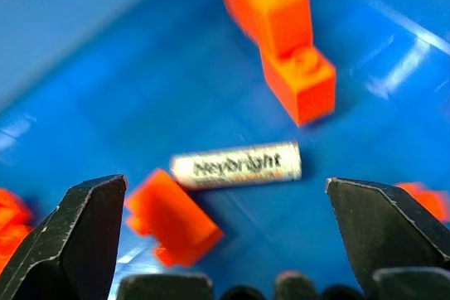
Q: length the battery at pixel (267, 162) please
A: I make the battery at pixel (267, 162) about 4.7 cm.
Q: I'd like to know the width of the battery at pixel (267, 162).
A: Maybe 1.3 cm.
